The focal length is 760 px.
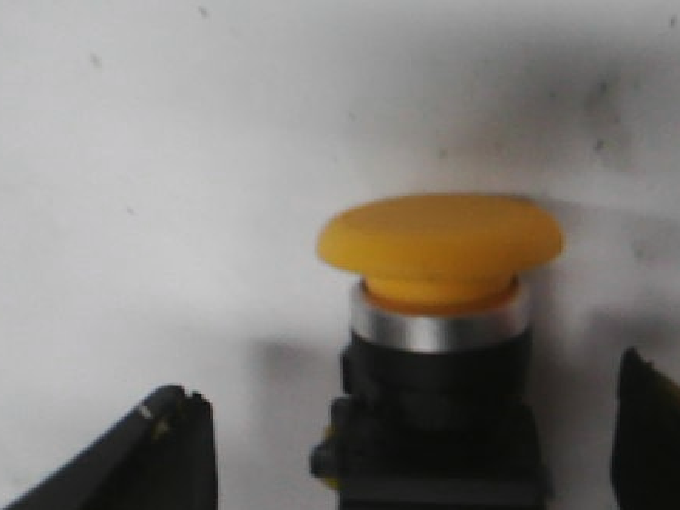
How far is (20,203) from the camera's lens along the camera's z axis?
152mm

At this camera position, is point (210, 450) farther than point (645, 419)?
Yes

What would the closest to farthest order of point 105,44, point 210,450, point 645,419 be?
point 645,419, point 210,450, point 105,44

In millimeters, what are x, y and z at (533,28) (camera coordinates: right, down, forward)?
(33, -39, 128)

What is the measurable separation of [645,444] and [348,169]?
0.225 ft

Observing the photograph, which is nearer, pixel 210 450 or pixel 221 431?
pixel 210 450

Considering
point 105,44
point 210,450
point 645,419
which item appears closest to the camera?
point 645,419

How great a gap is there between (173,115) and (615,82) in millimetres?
80

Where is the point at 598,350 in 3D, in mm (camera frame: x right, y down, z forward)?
(47, 17, 137)

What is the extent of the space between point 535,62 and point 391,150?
0.097 ft

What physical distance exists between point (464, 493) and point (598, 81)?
0.236 ft

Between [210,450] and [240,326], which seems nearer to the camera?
[210,450]

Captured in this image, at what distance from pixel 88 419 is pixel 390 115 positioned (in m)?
0.085

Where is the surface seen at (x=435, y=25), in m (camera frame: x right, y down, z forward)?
(0.017, -0.040, 0.131)

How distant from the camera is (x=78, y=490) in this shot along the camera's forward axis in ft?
0.285

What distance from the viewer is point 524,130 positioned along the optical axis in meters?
0.132

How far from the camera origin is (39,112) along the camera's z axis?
147 mm

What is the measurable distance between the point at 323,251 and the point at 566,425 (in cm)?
5.9

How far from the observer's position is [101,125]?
146mm

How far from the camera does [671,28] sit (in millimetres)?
124

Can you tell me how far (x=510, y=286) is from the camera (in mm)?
118

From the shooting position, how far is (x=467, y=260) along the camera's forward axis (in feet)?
0.363

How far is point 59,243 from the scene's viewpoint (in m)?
0.152
